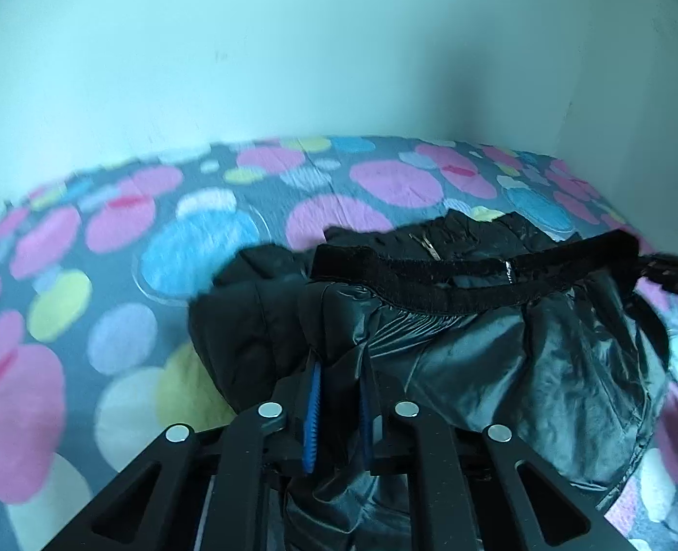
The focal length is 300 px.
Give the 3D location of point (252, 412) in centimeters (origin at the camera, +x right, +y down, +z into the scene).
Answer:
(-2.3, 3.7, 7.2)

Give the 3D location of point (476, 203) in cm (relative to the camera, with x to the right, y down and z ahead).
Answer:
(22.1, -11.7, 44.0)

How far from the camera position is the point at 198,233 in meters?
0.324

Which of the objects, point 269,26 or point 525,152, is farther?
point 525,152

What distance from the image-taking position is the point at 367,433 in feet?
0.226

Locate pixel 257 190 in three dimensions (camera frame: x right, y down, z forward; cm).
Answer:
(-11.3, -11.8, 39.8)

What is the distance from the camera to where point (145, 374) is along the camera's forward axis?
19.0 cm

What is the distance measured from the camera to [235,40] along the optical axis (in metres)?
0.416

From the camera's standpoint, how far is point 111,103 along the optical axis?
0.398 metres

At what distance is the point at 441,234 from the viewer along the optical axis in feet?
1.069

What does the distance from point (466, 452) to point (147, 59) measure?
685mm

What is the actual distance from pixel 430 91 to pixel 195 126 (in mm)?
535

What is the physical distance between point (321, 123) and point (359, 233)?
405 mm

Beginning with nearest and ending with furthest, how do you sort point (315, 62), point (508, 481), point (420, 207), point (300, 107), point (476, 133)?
1. point (508, 481)
2. point (420, 207)
3. point (315, 62)
4. point (300, 107)
5. point (476, 133)

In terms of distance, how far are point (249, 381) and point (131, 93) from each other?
607mm

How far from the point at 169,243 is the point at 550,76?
1.108 metres

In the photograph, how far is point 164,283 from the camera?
0.868 ft

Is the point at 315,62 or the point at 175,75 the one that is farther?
the point at 315,62

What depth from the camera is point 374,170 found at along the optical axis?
18.89 inches

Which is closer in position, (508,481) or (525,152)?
(508,481)

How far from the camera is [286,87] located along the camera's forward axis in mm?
514

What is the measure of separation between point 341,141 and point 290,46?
232mm

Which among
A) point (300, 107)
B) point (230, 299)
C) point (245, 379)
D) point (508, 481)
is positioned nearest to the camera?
point (508, 481)
